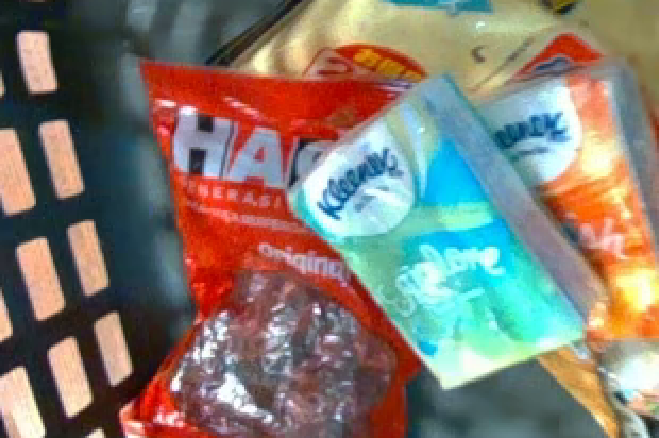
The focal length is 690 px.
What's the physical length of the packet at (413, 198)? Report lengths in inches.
2.9
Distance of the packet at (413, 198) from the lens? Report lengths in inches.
6.9
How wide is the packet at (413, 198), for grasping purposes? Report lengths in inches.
2.0
